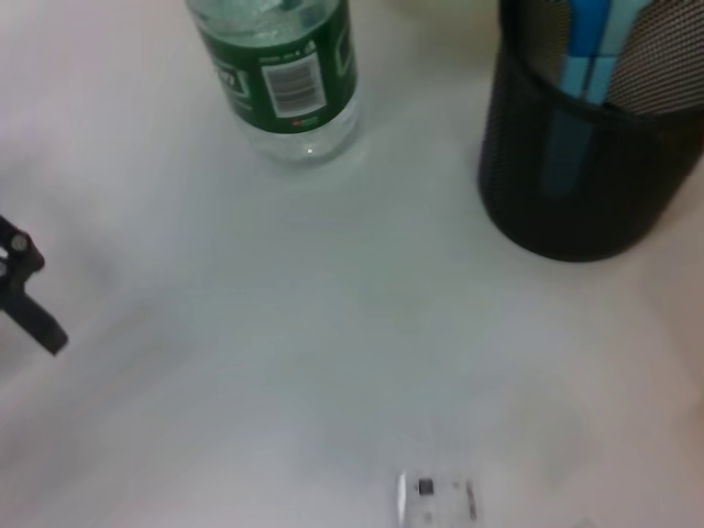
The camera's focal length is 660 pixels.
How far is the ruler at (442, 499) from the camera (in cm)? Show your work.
Actual size ~ 2.9 cm
Edge pixels: (398, 499), (476, 499)
Size in pixels = 476 - 398 = 78 px
Depth = focal length * actual size / size in pixels = 660 * 2.9 / 78 = 24.5 cm
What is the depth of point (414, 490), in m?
0.25
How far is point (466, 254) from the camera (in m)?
0.29
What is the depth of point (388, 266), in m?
0.29
